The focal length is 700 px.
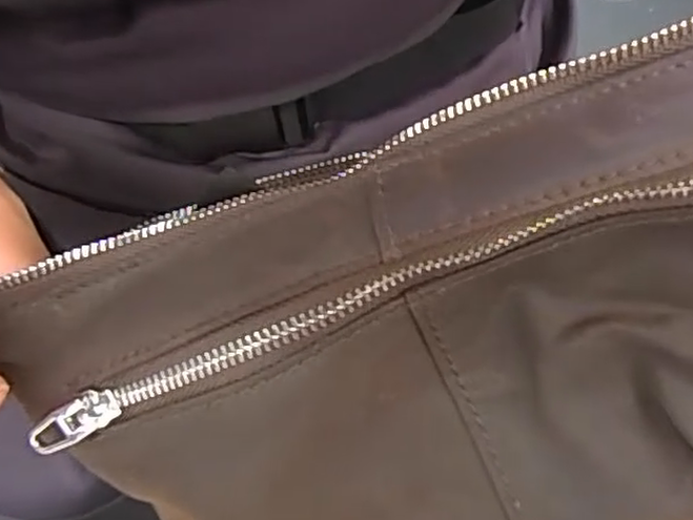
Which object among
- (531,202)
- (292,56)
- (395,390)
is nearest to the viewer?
(531,202)

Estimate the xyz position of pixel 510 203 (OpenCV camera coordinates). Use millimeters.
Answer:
(31, -11, 130)

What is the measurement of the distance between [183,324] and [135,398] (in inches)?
0.83

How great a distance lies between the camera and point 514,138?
0.136m

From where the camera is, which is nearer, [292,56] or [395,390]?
[395,390]

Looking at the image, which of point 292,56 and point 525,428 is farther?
point 292,56

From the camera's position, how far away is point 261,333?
14.1 centimetres

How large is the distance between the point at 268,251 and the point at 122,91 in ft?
0.515

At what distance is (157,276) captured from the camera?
154 mm

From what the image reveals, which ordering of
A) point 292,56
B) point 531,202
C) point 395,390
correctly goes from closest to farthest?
point 531,202 → point 395,390 → point 292,56

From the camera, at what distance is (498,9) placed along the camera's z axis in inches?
13.38

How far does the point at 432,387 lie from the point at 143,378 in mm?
62

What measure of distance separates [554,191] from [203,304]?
7.4 cm

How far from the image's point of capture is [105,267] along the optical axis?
16.0 cm

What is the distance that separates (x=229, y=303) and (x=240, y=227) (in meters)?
0.018

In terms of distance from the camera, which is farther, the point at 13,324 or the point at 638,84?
the point at 13,324

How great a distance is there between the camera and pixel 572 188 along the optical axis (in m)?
0.128

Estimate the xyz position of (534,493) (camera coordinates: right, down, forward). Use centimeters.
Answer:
(4.2, 5.0, 15.7)

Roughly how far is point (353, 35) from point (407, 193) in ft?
0.491

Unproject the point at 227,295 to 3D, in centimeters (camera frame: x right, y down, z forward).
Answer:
(-2.4, 0.6, 14.5)

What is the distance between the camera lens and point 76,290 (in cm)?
16.1

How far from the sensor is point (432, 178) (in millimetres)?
138

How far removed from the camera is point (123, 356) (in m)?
0.154
